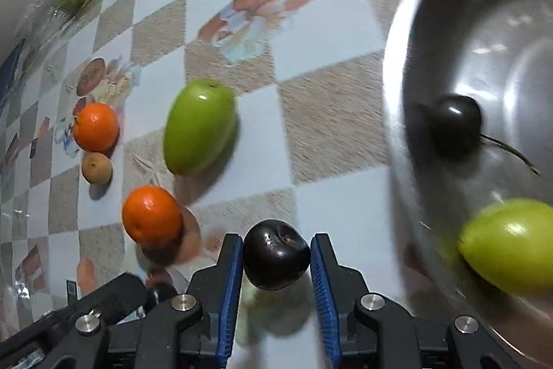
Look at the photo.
estimated width of the green fruit at (201,125) = 3.7 centimeters.
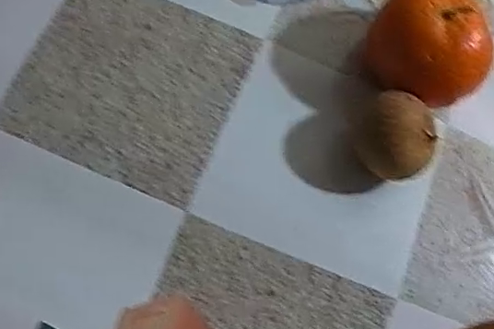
estimated width of the small brown fruit at (397,136) = 2.3 centimeters.
